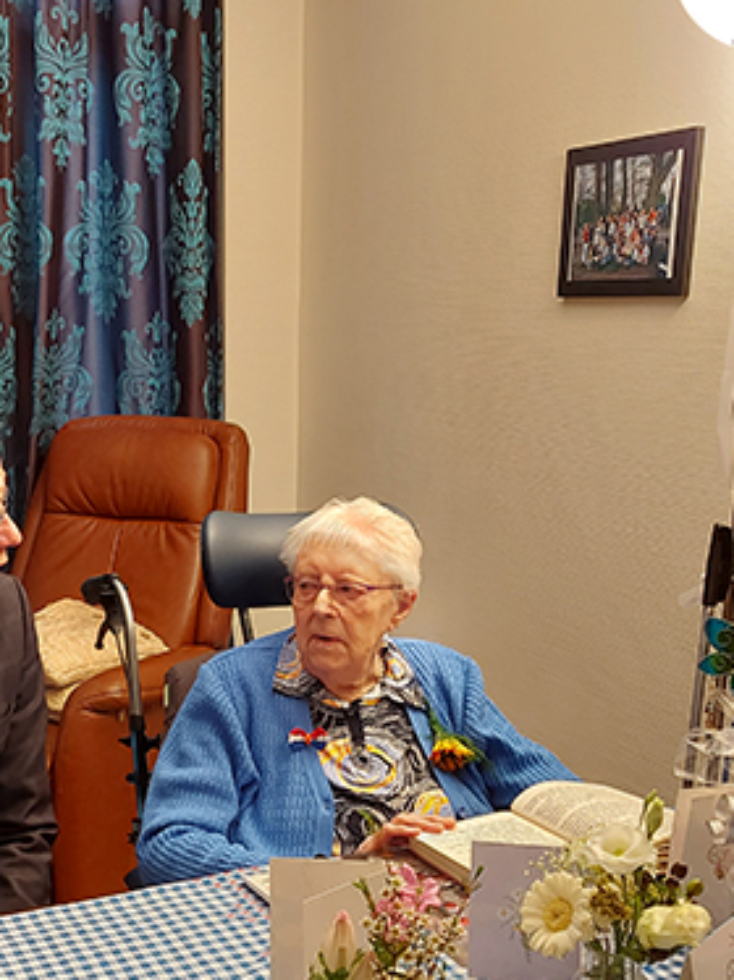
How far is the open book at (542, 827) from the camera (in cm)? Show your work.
Opposite edges: (412, 851), (670, 809)
True size ≈ 34.6 cm
Size in the image = √((670 − 412)² + (851 − 809)²) = 261 px
Focal length ≈ 1300 px
Depth = focal length × true size ÷ size in the image = 1300 × 34.6 ÷ 261 = 172.3 cm
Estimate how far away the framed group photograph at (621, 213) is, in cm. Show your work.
Opposite edges: (631, 137), (629, 297)
True size ≈ 29.2 cm
Size in the image = √((631 − 629)² + (297 − 137)²) = 160 px
Depth = focal length × true size ÷ size in the image = 1300 × 29.2 ÷ 160 = 237.2 cm
